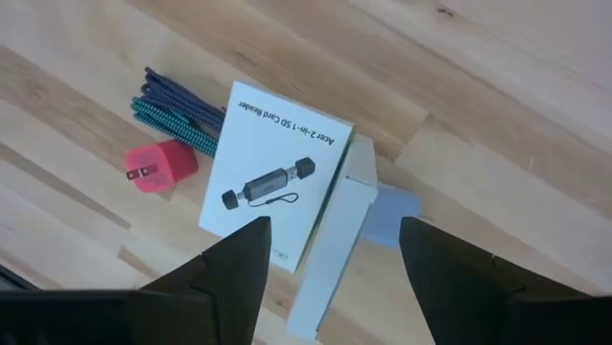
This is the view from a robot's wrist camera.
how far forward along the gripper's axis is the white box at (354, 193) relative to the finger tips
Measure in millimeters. About 16 mm, forward only.
